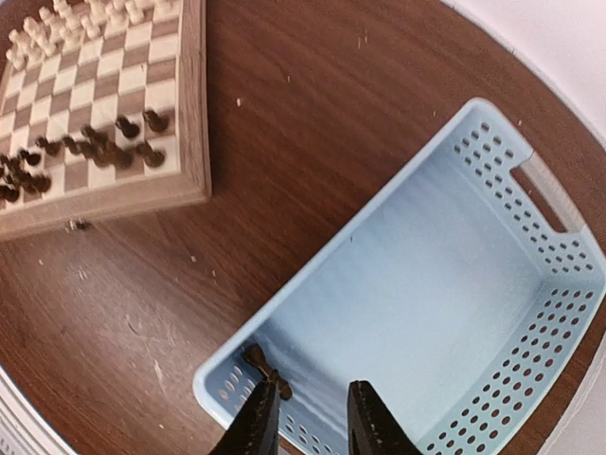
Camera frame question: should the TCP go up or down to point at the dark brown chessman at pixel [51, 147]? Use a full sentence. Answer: For pointing at the dark brown chessman at pixel [51, 147], the required shift in the wrist image is up.
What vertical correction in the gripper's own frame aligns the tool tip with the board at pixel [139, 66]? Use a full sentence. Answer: The TCP, moving up or down in the tool frame to center on the board at pixel [139, 66], needs to go 0.125 meters up.
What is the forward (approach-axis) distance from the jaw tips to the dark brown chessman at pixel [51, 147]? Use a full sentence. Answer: Counting only the direction the gripper points, the dark brown chessman at pixel [51, 147] is ahead of the jaw tips by 0.185 meters.
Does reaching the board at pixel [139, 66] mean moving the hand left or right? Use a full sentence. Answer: To center on the board at pixel [139, 66], the arm must translate left.
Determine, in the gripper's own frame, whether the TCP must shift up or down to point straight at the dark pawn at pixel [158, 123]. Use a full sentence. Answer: In the end effector's frame, pointing straight at the dark pawn at pixel [158, 123] requires the gripper to move up.
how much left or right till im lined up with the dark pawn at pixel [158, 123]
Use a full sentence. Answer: Relative to the jaws, the side-to-side position of the dark pawn at pixel [158, 123] is 0.131 meters to the left.
